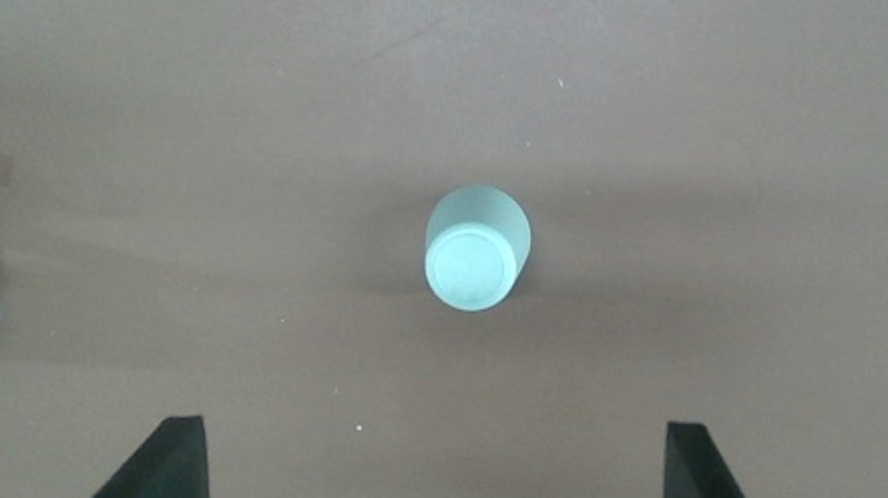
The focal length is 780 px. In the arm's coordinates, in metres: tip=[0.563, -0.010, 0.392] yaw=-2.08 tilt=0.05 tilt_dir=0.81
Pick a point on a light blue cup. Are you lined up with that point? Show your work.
Light blue cup: pixel (479, 229)
Going straight down, the gripper lands at: (502, 184)
Error right in the image ≈ -0.011 m
Error up in the image ≈ -0.017 m
Image right, in the arm's axes = (cos(yaw), sin(yaw)) = (cos(-2.08), sin(-2.08)) = (-0.487, -0.873)
Image up, in the arm's axes = (-sin(yaw), cos(yaw)) = (0.873, -0.487)
Move = error right × image right + error up × image up = -0.011 × (-0.487, -0.873) + (-0.017) × (0.873, -0.487) = (-0.009, 0.018) m
Target = tip + move = (0.563, -0.010) + (-0.009, 0.018) = (0.554, 0.008) m
Distance to move = √((-0.009)² + 0.018²) = 0.02012 m
Lined up (within 0.02 m)? 0.02012 ≥ 0.02, so no
